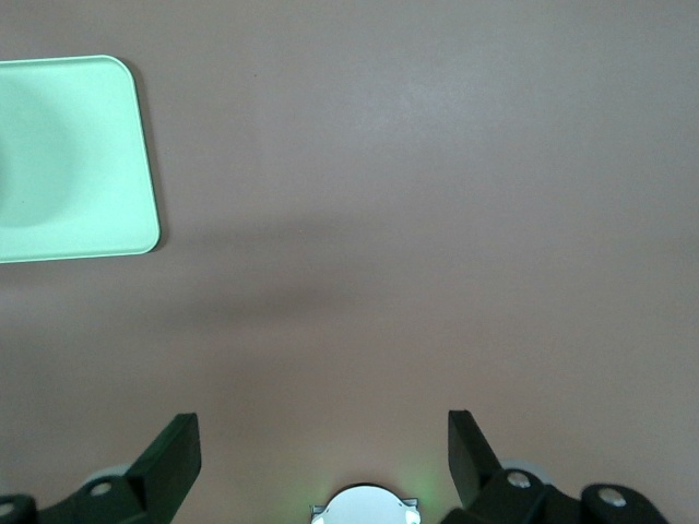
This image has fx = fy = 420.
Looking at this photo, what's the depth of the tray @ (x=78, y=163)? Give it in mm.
583
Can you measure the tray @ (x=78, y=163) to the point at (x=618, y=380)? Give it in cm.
87.5
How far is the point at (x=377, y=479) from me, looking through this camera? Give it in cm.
71.1
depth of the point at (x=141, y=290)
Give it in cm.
63.1
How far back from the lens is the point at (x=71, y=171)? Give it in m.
0.586
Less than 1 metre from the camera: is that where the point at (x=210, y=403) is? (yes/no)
Yes.
